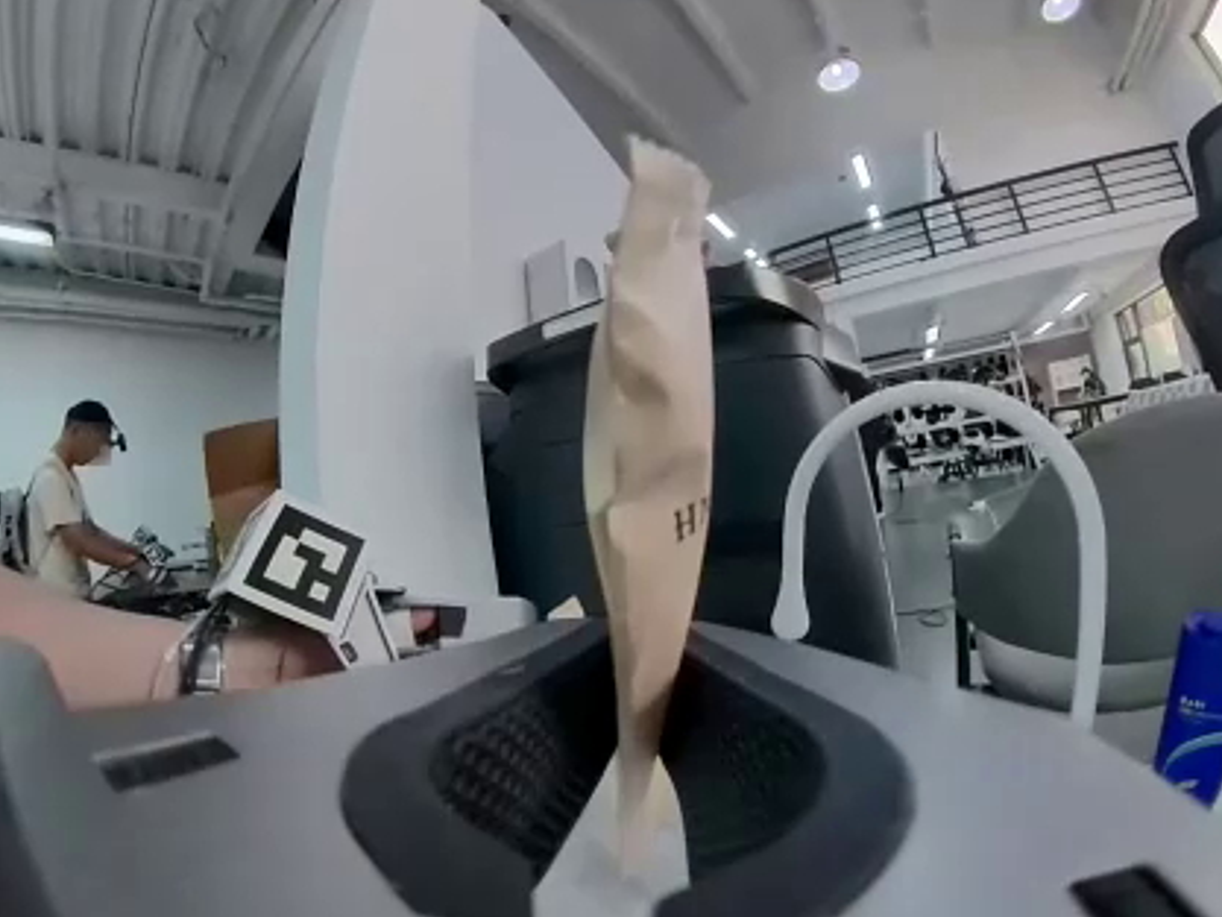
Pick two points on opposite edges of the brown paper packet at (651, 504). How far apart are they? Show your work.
True span ≈ 2.3 cm
Edges: (586, 501), (706, 507)
Span in pixels = √((706 − 586)² + (507 − 501)²) = 120 px
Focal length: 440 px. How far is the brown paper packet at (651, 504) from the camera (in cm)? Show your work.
Depth = focal length × true span / span in pixels = 440 × 2.3 / 120 = 8.4 cm
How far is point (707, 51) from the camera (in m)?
4.595
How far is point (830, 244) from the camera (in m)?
5.464
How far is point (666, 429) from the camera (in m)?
0.080
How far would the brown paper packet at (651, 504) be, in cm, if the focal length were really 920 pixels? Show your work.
Depth = focal length × true span / span in pixels = 920 × 2.3 / 120 = 17.6 cm
